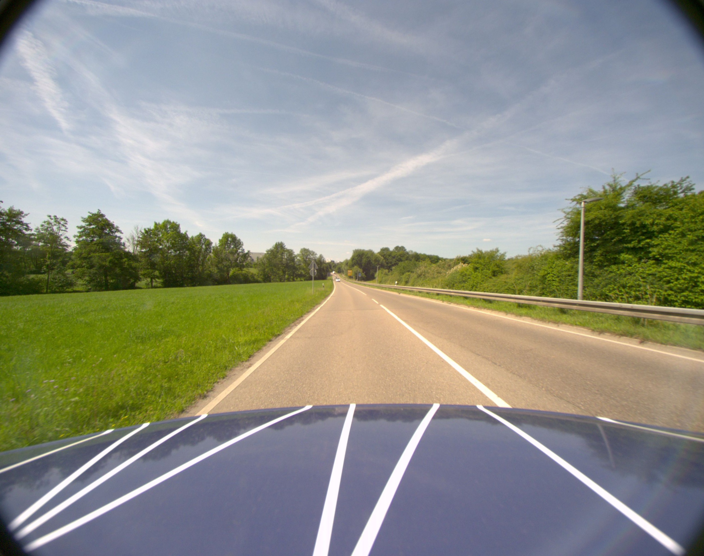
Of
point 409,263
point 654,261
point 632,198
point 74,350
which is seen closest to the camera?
point 74,350

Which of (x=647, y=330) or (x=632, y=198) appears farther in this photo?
(x=632, y=198)

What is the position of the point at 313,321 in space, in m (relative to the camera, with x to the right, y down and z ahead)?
(-1.59, 1.60, 9.84)

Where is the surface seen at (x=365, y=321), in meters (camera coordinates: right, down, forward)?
(0.44, 1.53, 9.17)

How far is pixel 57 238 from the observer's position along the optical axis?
4209 centimetres

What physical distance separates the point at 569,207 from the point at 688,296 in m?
5.24

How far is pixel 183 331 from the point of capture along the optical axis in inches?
295

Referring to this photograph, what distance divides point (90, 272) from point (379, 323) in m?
61.9

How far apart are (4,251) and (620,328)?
65863mm

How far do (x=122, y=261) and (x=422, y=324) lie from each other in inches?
2428

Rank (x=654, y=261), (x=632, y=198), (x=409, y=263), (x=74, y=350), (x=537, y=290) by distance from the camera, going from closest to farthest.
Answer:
(x=74, y=350) < (x=654, y=261) < (x=632, y=198) < (x=537, y=290) < (x=409, y=263)

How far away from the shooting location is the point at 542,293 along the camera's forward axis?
14136mm

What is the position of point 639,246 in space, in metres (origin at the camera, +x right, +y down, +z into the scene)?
(11.16, -1.32, 9.64)

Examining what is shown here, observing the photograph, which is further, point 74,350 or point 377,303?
point 377,303

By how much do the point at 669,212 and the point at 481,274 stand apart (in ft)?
36.8

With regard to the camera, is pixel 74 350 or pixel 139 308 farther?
pixel 139 308

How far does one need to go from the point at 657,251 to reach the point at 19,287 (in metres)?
67.6

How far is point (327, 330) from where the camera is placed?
26.5 ft

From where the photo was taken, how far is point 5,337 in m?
6.57

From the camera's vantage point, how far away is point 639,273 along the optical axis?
31.3 feet

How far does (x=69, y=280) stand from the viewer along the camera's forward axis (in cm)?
4344

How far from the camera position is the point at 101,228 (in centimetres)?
4864

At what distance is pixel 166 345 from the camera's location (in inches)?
233
